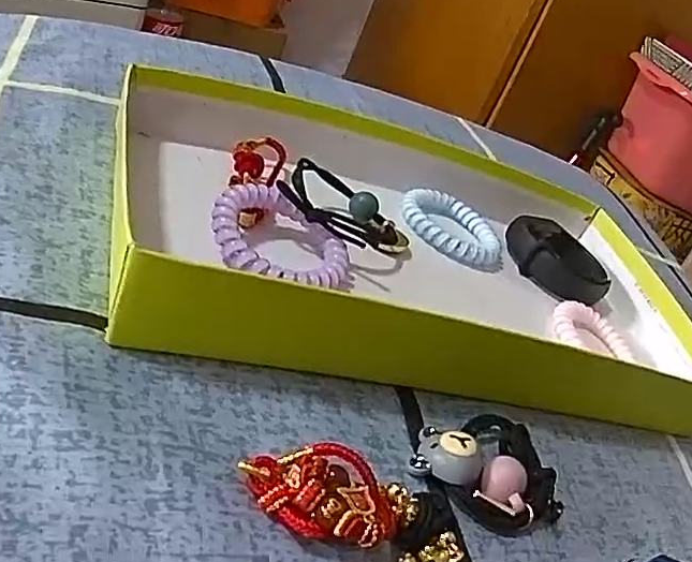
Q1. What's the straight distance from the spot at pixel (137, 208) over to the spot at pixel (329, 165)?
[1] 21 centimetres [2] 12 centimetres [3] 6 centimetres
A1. 2

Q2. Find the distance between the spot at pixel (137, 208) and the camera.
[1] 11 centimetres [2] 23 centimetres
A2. 2

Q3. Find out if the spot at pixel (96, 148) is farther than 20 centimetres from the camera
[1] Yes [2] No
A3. 1

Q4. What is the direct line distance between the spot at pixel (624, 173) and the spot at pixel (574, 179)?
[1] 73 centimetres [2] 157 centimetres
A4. 1

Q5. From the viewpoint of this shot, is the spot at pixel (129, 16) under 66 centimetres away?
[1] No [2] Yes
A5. 1

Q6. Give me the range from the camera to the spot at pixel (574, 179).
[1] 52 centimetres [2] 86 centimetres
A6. 1

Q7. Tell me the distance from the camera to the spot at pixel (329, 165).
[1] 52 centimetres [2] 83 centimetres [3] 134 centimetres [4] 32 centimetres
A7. 4

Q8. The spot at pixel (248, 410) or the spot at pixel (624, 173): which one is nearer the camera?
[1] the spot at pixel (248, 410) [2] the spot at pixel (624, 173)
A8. 1

